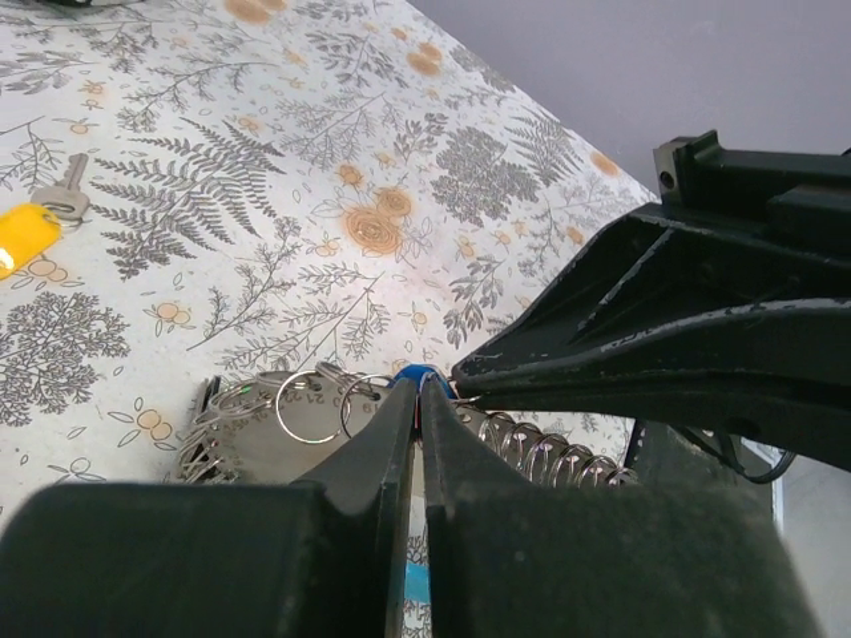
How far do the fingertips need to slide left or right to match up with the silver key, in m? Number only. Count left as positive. 0.191
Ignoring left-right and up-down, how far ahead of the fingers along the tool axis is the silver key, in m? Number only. 0.146
